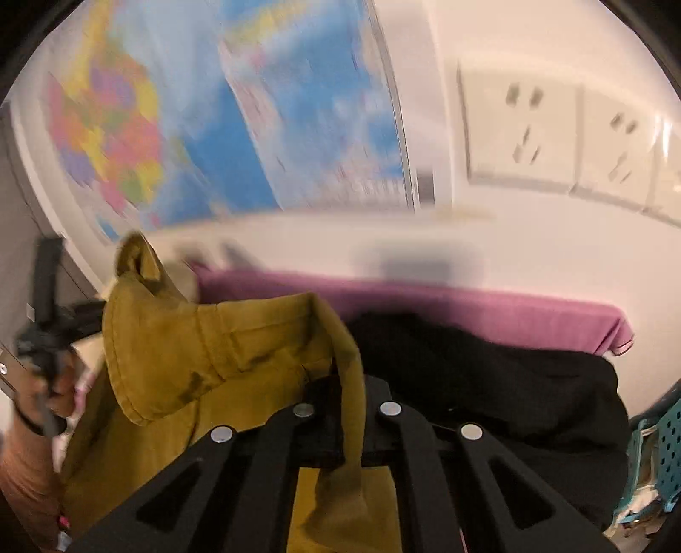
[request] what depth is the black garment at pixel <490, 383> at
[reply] 16.6 centimetres
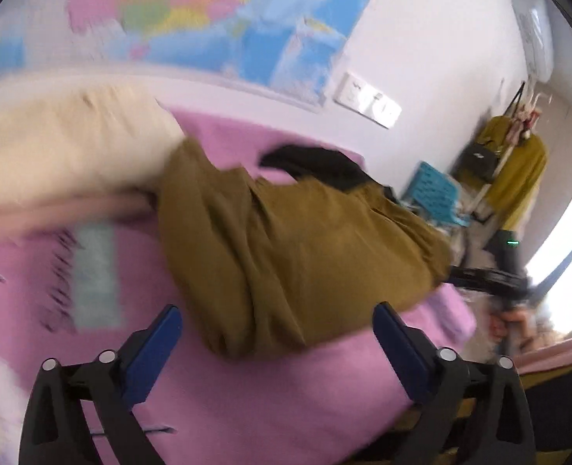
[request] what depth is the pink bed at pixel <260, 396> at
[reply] 17.1 centimetres
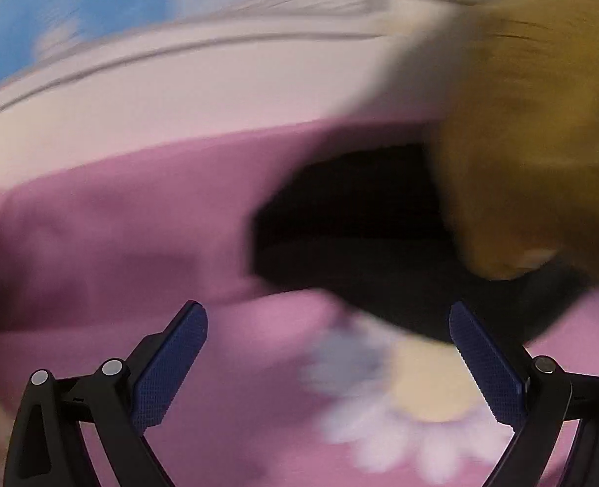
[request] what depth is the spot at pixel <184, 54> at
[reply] 16.7 centimetres
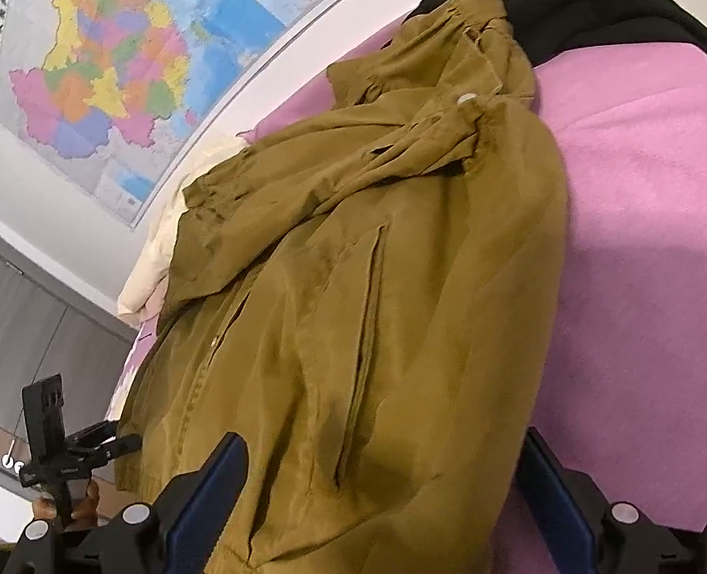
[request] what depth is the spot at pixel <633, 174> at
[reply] 13.3 centimetres
